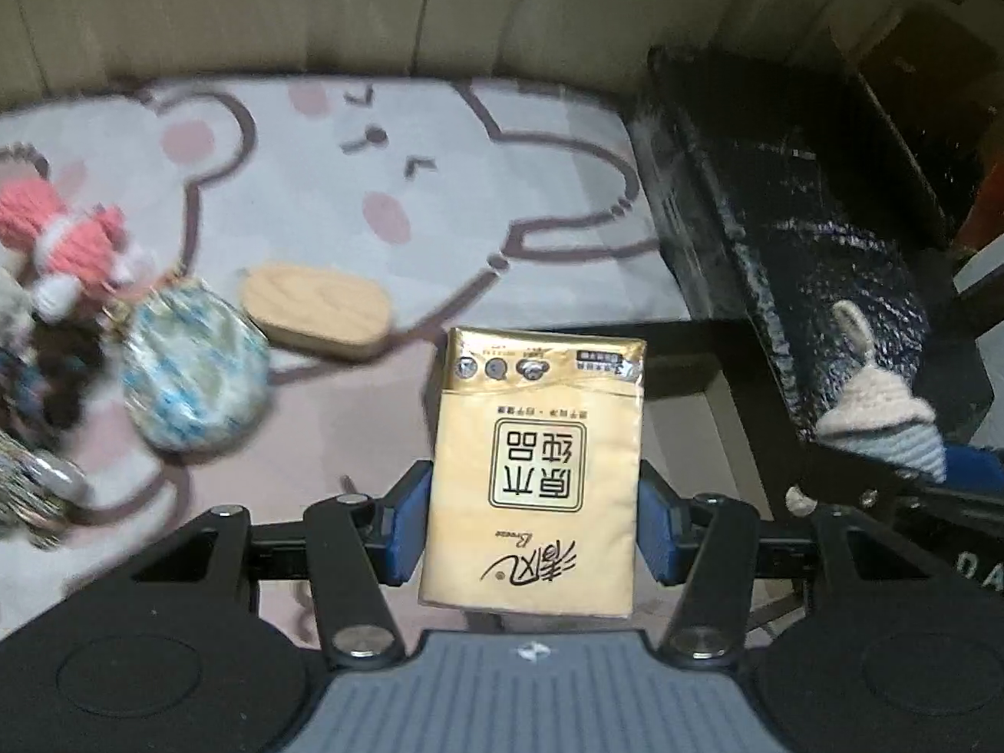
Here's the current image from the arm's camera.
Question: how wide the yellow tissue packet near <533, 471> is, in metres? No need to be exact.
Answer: I'd estimate 0.05 m.

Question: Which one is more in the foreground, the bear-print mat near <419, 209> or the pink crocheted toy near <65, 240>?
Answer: The pink crocheted toy sits closer.

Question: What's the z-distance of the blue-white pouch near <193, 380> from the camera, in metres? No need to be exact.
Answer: Maybe 0.26 m.

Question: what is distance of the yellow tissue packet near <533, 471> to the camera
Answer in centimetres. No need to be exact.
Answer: 13 cm, roughly.

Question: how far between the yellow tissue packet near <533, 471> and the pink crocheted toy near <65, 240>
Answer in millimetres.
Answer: They're about 307 mm apart.

